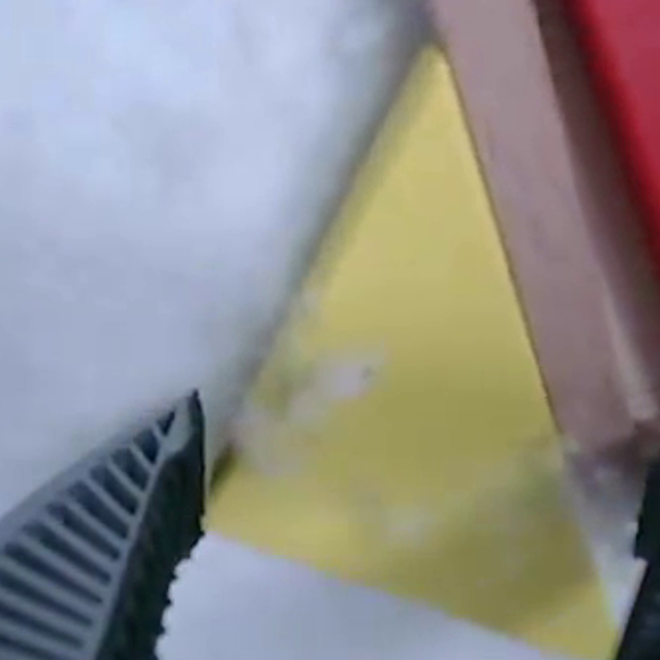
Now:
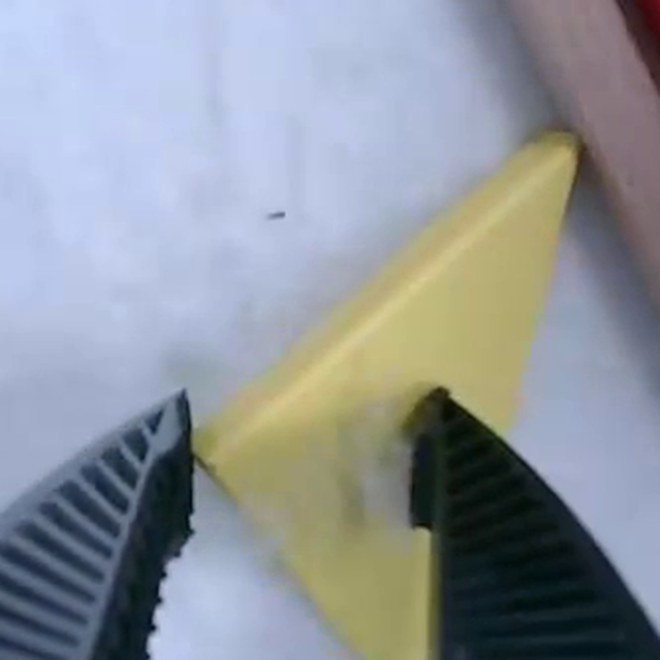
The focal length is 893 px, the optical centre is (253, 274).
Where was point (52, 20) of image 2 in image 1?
out of view
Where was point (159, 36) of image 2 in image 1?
out of view
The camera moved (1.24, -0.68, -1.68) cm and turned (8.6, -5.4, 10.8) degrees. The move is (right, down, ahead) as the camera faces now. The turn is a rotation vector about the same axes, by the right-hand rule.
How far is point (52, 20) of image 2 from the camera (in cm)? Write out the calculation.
Same point in image 1: out of view, so can't triangulate
Depth ≈ 13.7 cm
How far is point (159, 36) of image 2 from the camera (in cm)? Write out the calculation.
Same point in image 1: out of view, so can't triangulate
Depth ≈ 13.7 cm
